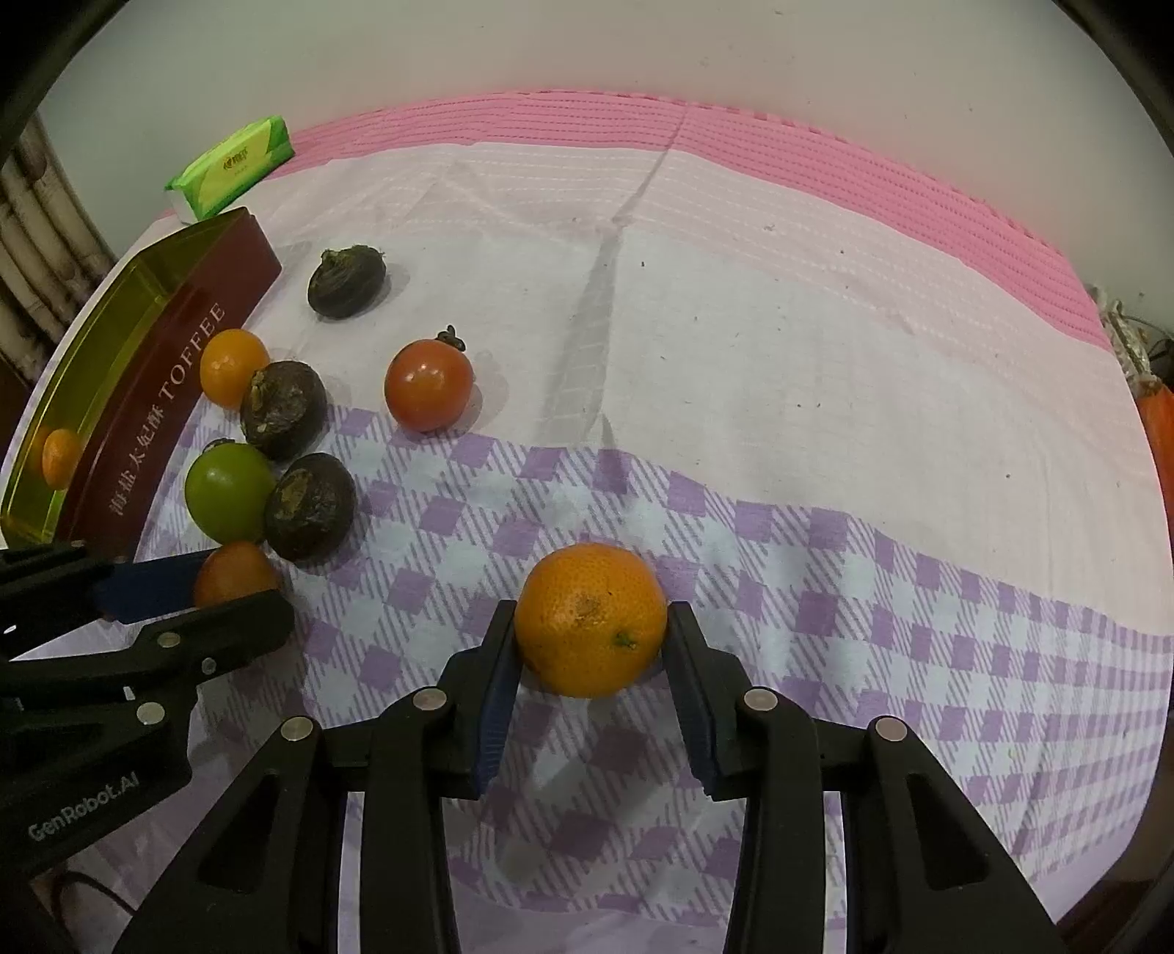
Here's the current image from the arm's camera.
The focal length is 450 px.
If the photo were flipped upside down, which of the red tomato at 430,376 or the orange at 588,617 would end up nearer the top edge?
the orange

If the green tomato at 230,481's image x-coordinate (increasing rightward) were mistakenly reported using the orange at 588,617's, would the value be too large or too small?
too large

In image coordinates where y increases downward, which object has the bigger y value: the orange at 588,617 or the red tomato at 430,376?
the orange

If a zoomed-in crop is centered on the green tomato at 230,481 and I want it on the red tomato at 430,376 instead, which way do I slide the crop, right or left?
right

